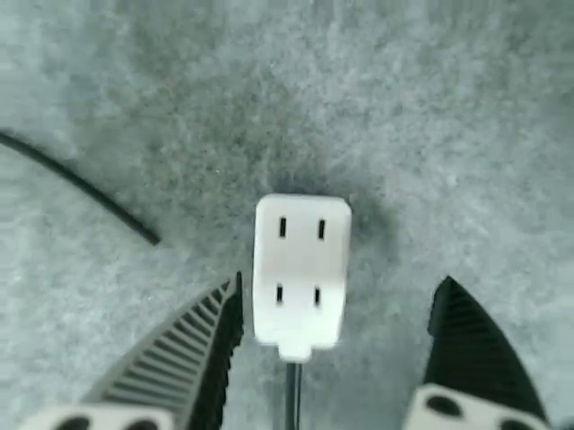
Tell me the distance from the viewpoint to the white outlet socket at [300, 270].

~126 millimetres

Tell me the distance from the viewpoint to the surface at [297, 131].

~136 millimetres

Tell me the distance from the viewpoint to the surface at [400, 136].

~133 millimetres

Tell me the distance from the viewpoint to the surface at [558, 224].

~136 millimetres

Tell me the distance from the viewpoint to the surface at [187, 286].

~158 millimetres

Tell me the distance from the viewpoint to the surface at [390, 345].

~156 millimetres

